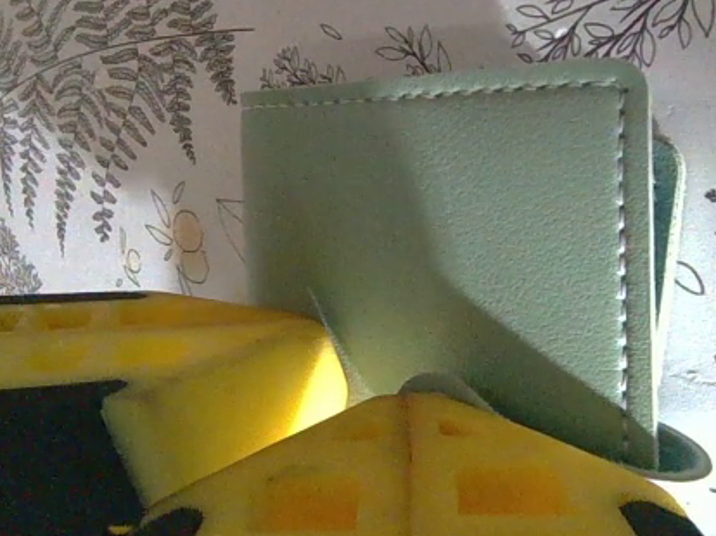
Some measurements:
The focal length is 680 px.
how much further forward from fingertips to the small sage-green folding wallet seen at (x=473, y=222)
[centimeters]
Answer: 1.1 cm
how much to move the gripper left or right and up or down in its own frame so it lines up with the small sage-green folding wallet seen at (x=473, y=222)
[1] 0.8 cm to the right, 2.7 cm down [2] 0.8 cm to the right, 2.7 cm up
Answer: 2
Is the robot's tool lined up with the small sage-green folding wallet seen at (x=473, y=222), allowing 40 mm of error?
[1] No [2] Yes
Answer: 2
